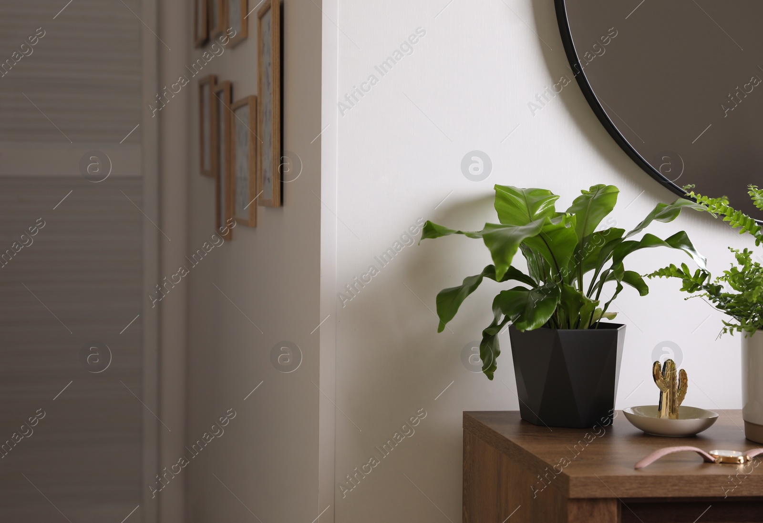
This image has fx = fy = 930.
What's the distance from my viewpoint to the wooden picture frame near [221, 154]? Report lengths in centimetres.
200.3 centimetres
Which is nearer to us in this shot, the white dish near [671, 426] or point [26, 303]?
the white dish near [671, 426]
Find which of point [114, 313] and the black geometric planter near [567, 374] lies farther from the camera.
point [114, 313]
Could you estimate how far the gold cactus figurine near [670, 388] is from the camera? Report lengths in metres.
1.127 metres
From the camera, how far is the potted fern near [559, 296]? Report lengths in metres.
1.104 metres
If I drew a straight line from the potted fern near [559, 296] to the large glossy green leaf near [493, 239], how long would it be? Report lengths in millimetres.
134 millimetres
